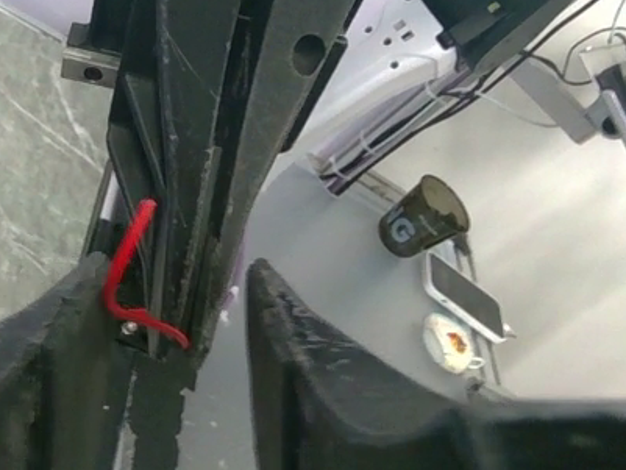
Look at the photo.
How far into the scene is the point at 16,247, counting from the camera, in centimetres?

53.3

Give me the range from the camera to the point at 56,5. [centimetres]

73.1

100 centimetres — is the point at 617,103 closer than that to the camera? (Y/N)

Y

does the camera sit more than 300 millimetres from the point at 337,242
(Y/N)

Y

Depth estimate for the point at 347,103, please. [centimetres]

51.2

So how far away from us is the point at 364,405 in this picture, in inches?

2.9

